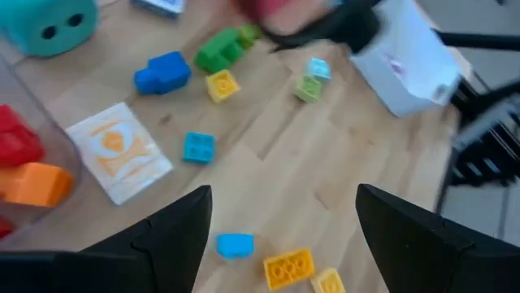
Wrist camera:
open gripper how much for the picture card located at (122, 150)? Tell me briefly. I'd say 66 mm.
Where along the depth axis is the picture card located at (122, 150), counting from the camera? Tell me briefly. It's about 271 mm away.
